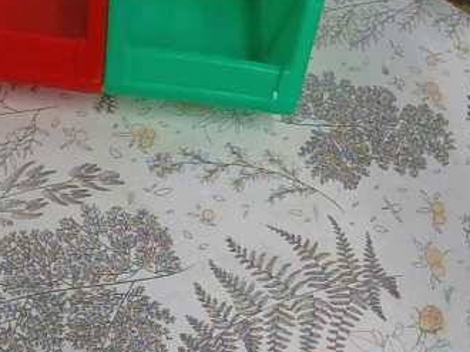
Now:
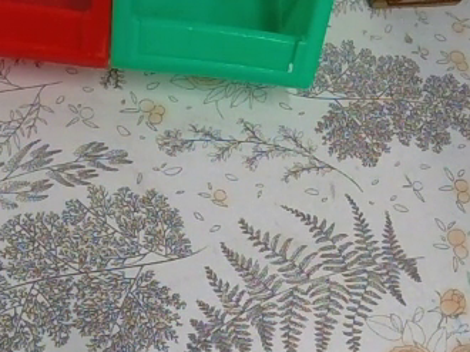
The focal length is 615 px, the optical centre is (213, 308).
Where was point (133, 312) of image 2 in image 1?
[124, 326]
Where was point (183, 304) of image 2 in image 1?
[172, 318]
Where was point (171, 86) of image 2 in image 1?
[161, 111]
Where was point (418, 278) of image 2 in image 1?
[397, 295]
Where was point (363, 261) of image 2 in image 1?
[345, 279]
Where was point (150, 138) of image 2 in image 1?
[141, 161]
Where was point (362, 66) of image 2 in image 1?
[342, 95]
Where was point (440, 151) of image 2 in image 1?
[417, 176]
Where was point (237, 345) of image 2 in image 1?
out of view
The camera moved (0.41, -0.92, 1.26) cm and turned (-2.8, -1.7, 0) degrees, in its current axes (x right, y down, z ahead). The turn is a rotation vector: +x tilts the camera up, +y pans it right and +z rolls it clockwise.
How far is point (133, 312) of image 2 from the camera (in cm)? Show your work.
Same point in image 1: (124, 326)
Lens distortion: small
With the camera's turn undone = (124, 326) rotated by (2.8, 1.7, 0) degrees = (143, 296)
Parallax in y = 296 - 312 = -16 px
Pixels from centre = 296 - 308 = -12 px
Depth = (focal length * move down - pixels from centre * move ahead) / parallax = (615 * (-0.92) - (-12) * 1.26) / (-16) = (-565.8 - (-15.12)) / (-16) = -550.68 / (-16) = 34.4 cm
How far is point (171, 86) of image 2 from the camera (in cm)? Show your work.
Same point in image 1: (161, 111)
Lens distortion: small
With the camera's turn undone = (161, 111) rotated by (2.8, 1.7, 0) degrees = (179, 78)
Parallax in x = 179 - 171 = 8 px, too small to triangulate
Depth by eye: about 38.1 cm
